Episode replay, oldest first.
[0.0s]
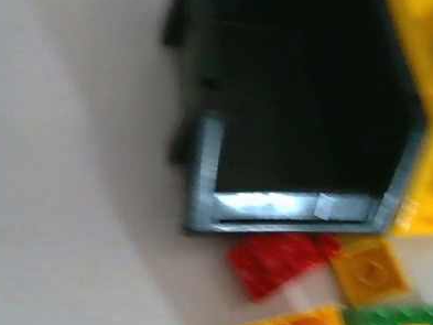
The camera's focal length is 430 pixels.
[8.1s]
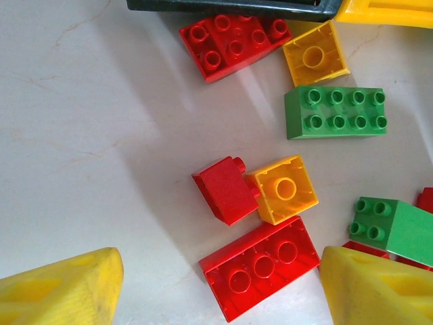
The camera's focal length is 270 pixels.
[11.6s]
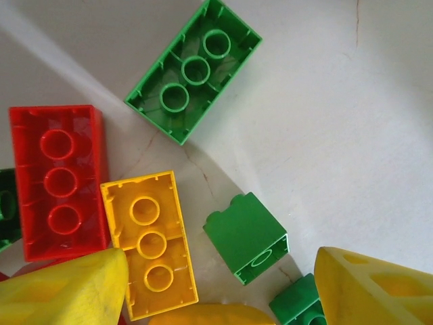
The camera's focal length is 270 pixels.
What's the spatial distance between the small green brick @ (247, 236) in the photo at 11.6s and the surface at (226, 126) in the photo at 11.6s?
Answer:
It comes to 5.9 cm.
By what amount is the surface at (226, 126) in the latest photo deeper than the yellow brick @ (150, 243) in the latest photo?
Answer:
Approximately 2.4 cm.
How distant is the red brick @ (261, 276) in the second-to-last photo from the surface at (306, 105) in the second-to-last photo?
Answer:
About 10.4 cm, straight-line.
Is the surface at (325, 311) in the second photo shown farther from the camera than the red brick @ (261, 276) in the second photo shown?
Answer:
yes
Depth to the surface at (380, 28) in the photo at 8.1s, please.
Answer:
It's about 20.3 cm away.
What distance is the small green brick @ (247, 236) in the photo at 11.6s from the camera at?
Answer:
That's 12.6 cm.
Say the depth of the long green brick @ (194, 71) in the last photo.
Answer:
12.5 cm, roughly.
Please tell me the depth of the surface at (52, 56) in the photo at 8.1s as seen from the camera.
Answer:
14.9 cm, roughly.
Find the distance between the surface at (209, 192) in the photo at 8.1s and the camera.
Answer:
Roughly 13.5 cm from the viewpoint.
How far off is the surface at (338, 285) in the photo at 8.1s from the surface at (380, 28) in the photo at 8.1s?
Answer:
It comes to 20.7 cm.
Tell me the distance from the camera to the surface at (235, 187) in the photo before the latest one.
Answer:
13.7 cm or so.
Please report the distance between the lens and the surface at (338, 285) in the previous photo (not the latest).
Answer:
Maybe 8.2 cm.
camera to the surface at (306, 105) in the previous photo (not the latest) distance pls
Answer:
Close to 16.3 cm.
